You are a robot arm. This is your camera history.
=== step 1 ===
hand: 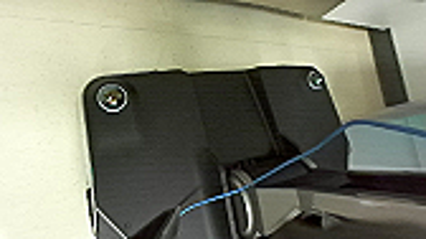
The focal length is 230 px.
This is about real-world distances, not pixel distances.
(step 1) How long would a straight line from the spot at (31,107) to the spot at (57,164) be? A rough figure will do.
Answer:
17 cm
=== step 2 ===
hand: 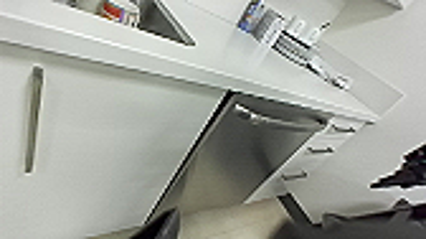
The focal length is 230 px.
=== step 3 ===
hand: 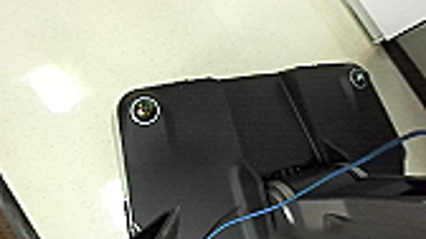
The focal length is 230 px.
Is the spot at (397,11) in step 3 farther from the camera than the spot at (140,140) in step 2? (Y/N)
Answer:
Y
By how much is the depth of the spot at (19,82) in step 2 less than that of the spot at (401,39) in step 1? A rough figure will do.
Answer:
77 cm
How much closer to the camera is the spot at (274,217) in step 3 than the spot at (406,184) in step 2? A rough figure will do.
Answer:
27 cm
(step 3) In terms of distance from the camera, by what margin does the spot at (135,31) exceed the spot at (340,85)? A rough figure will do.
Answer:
20 cm
